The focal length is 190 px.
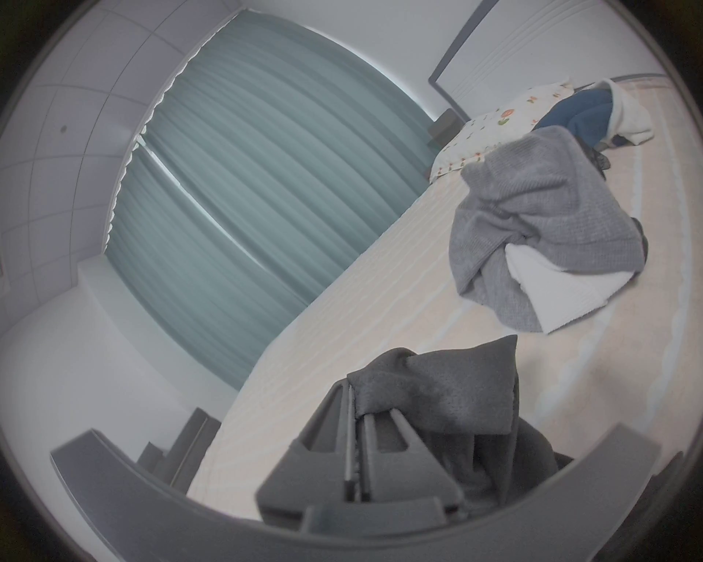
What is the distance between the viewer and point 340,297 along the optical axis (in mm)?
747

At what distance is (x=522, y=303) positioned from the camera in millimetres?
138

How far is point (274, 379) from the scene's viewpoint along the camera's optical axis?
61.4cm

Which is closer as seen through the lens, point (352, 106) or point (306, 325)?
point (306, 325)

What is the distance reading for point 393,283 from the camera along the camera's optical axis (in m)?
0.464

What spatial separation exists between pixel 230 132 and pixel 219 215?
2.169 feet

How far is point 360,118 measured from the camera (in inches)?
41.81

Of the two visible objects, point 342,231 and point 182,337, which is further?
point 182,337

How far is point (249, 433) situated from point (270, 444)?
192 millimetres

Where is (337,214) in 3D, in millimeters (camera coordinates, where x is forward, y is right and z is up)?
(1289, -97, 469)

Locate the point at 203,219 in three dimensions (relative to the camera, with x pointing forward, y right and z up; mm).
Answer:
(1278, -1210, 507)

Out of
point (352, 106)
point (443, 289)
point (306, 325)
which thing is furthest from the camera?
point (352, 106)

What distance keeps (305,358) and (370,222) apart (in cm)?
103.8

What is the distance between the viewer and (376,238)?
134.3 centimetres

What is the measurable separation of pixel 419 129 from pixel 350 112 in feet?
1.661

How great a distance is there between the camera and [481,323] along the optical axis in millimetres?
190

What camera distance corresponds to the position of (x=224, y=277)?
145.0cm

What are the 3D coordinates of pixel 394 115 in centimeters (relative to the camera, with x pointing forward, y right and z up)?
(105.7, 31.1, 116.9)

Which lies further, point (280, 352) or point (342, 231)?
point (342, 231)

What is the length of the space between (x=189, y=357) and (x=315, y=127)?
267.7 centimetres

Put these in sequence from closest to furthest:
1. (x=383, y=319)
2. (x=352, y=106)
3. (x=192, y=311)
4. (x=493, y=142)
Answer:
(x=383, y=319) → (x=493, y=142) → (x=352, y=106) → (x=192, y=311)

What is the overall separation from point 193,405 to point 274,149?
8.447ft

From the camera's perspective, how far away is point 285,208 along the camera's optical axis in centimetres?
127.1
